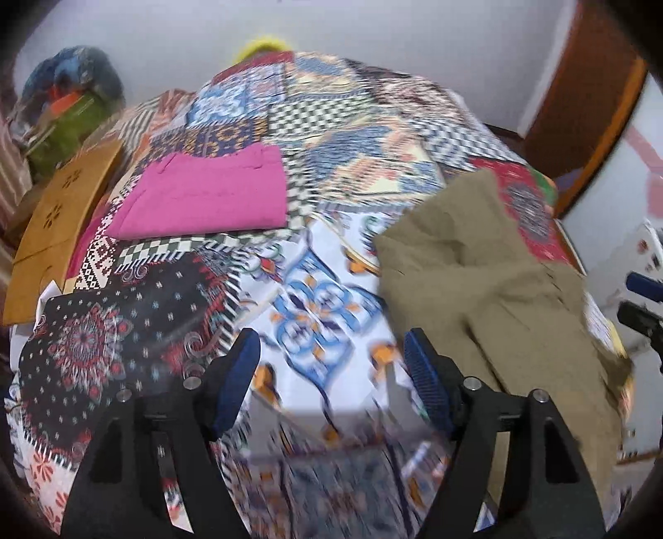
1. Which has the larger depth value, pixel column 332, row 328 or pixel column 410, row 185? Tell me briefly.
It would be pixel column 410, row 185.
2. Please tell me the depth of pixel column 371, row 355 as seen from the camera. Measure in centimeters. Tell me briefly.
Approximately 16.4 centimeters.
3. I want to know how far pixel column 445, row 148 is from the camera. Measure in centimeters. Tell me briefly.
Its depth is about 32.0 centimeters.
